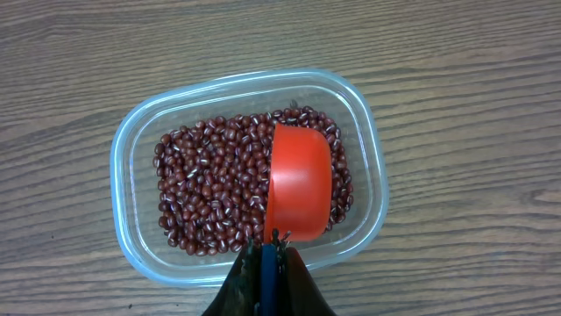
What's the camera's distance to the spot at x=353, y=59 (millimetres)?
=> Somewhere near 248 mm.
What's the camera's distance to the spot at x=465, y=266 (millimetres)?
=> Somewhere near 220 mm.
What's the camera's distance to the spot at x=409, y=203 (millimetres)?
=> Somewhere near 229 mm.
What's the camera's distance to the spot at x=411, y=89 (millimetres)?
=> Somewhere near 242 mm.
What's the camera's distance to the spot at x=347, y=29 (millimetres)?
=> Somewhere near 253 mm.
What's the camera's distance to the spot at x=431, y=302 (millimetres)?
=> Somewhere near 217 mm.
